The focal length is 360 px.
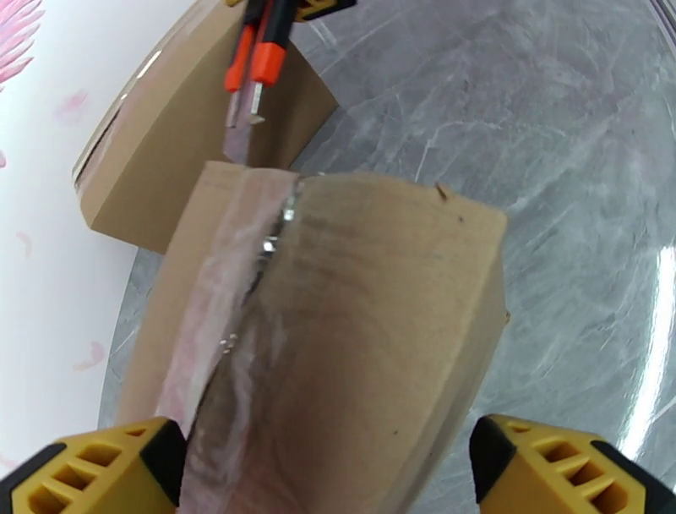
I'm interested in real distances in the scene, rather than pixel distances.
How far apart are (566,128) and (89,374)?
2.214ft

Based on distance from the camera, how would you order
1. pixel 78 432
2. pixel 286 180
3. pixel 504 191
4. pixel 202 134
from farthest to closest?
pixel 78 432, pixel 202 134, pixel 504 191, pixel 286 180

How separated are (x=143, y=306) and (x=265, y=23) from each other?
1.353 ft

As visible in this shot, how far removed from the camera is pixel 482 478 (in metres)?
0.080

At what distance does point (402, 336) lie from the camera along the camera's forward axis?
91 mm

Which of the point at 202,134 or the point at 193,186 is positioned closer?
the point at 202,134

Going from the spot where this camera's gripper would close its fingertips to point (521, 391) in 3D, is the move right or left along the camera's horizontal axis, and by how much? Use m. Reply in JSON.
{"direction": "right", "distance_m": 0.126}

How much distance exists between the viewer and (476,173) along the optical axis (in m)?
0.263

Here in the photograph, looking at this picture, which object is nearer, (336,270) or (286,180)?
(336,270)

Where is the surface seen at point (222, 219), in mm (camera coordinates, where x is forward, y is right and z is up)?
(141, -45, 18)

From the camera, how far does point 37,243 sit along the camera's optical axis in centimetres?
35.0

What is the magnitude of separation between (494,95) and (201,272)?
290 mm

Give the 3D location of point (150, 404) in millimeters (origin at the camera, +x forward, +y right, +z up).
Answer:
(129, -78, -60)

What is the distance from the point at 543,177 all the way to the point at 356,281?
8.57 inches

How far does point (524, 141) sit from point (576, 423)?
0.723 ft

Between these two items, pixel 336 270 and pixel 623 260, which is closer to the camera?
pixel 336 270

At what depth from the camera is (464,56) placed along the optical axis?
0.300 m

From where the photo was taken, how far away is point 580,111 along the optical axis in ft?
0.738

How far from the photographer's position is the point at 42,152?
1.084 feet

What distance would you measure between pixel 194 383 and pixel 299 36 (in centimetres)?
51.1

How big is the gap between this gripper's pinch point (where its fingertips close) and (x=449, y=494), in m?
0.180

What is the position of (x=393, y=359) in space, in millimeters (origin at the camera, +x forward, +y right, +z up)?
(90, 16, -25)

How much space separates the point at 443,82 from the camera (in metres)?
0.304

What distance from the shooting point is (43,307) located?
0.366 meters

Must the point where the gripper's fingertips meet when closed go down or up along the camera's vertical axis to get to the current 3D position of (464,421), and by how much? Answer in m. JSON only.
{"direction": "down", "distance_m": 0.060}

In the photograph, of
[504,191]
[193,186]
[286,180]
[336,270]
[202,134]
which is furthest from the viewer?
[193,186]

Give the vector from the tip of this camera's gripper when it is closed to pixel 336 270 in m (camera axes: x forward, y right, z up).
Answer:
(0.016, -0.001, 0.046)
